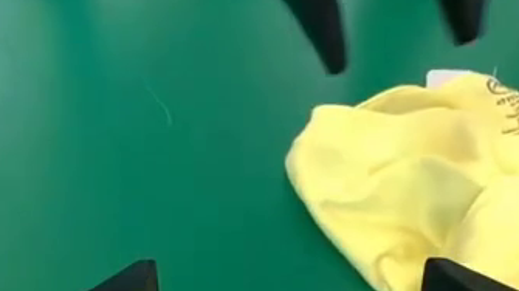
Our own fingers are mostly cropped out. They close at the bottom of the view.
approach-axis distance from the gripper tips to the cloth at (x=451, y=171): 10.3 centimeters
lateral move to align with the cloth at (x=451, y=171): Right by 7.6 centimeters
